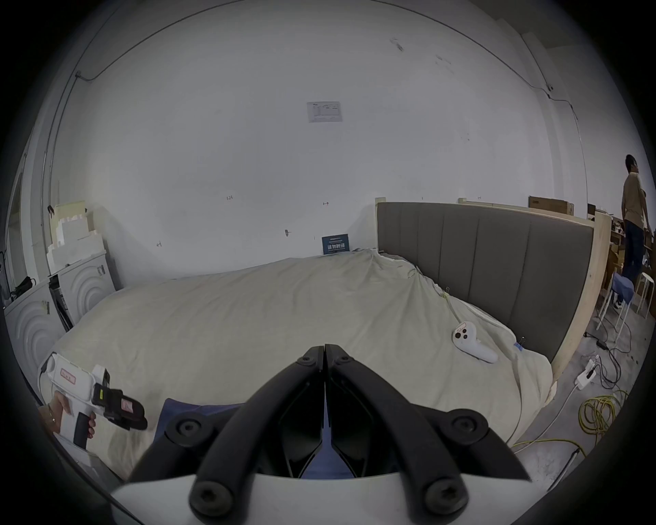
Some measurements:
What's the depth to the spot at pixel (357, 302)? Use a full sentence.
The spot at pixel (357, 302) sits 0.617 meters from the camera.

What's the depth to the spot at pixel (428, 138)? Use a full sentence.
The spot at pixel (428, 138) sits 1.173 meters from the camera.

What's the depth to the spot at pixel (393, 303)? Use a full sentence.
The spot at pixel (393, 303) sits 0.577 meters from the camera.

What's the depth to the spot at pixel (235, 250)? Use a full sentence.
The spot at pixel (235, 250) sits 1.179 meters from the camera.

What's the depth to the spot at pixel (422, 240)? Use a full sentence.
The spot at pixel (422, 240) sits 0.714 meters from the camera.

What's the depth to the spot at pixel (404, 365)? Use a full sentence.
The spot at pixel (404, 365) sits 0.354 meters from the camera.

